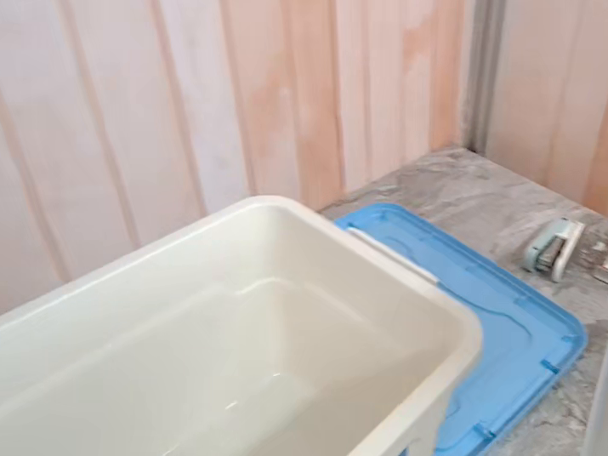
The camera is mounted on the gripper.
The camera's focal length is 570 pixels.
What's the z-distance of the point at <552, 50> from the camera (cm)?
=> 79.1 centimetres
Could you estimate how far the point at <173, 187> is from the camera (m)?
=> 0.649 metres
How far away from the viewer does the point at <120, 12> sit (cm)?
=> 55.6 centimetres
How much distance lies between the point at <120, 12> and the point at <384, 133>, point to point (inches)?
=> 15.1 inches
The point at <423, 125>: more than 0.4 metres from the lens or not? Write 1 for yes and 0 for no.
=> 1
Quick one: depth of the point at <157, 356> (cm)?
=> 47.6 centimetres
